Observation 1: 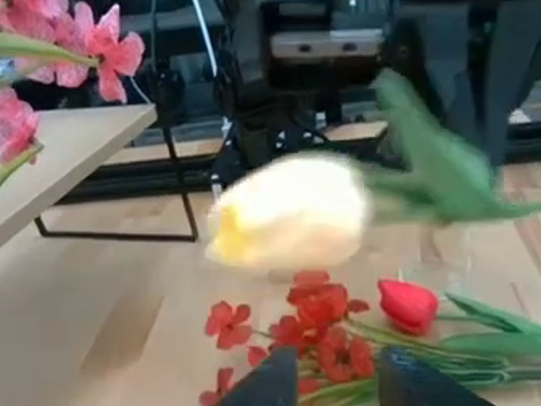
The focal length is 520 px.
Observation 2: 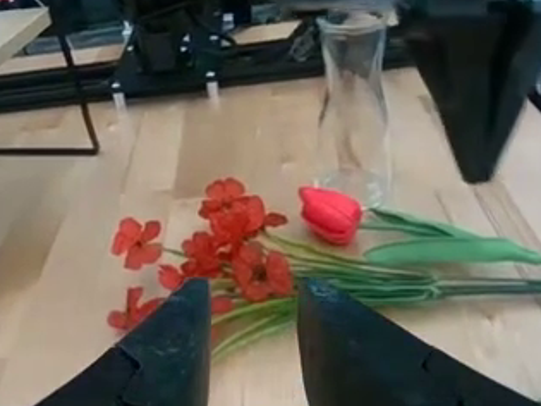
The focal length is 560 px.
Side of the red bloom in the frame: left.
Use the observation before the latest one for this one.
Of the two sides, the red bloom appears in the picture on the right.
